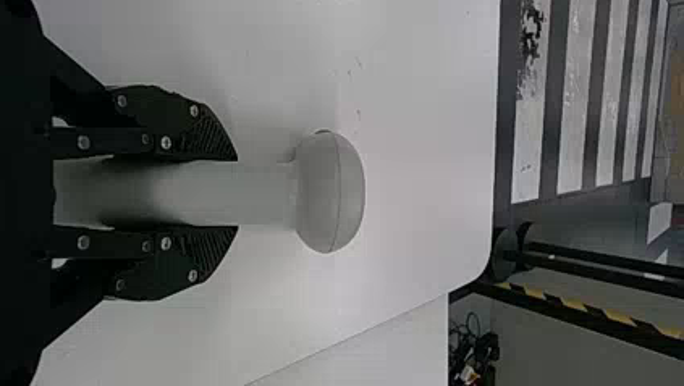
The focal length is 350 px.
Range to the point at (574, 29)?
approx. 250.7 cm
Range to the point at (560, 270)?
approx. 177.8 cm
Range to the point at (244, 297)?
approx. 22.5 cm
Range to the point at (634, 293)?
approx. 178.8 cm
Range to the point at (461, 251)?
approx. 38.3 cm
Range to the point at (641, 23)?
approx. 365.0 cm
